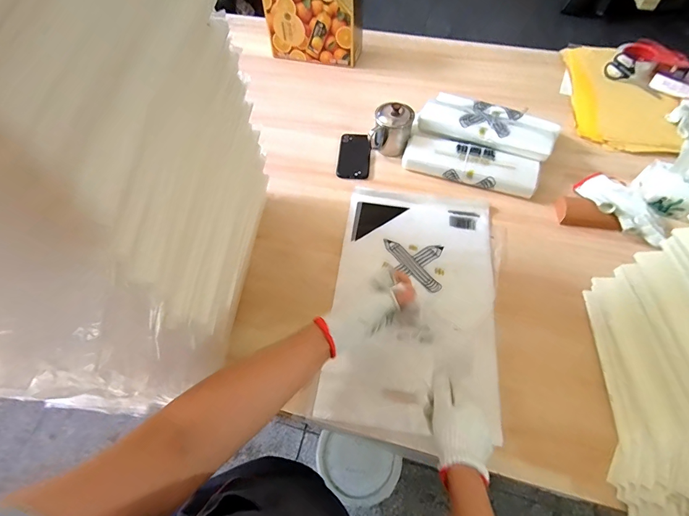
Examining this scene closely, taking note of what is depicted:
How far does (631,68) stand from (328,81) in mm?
790

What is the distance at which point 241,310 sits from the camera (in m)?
0.625

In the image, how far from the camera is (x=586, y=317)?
2.011 feet

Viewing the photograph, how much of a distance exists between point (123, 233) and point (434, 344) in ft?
1.490

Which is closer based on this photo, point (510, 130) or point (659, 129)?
point (510, 130)

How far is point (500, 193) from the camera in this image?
29.47 inches

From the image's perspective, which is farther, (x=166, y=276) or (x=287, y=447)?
(x=287, y=447)

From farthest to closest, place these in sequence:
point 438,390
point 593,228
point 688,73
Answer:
1. point 688,73
2. point 593,228
3. point 438,390

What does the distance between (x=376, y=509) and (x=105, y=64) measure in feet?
4.247

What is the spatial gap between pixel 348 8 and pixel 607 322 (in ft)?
3.055

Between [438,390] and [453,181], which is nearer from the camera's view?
[438,390]

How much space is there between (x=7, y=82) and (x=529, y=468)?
0.672 m

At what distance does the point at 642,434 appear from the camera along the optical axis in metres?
0.462

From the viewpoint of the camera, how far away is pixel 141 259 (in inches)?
10.61

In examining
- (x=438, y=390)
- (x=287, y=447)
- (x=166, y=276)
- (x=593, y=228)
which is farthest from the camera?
(x=287, y=447)

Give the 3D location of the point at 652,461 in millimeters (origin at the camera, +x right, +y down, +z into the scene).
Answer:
(390, 258, 436)

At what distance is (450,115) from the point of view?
2.569 ft

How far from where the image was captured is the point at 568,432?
518 millimetres

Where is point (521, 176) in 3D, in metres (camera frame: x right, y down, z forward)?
(0.381, -0.176, 0.740)

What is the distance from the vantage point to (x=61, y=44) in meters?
0.199

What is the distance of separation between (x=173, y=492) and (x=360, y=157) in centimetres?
71.6

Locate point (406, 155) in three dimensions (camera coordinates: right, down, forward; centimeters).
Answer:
(14.4, -23.8, 80.0)

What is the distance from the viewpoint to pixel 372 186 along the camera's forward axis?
78.1 cm
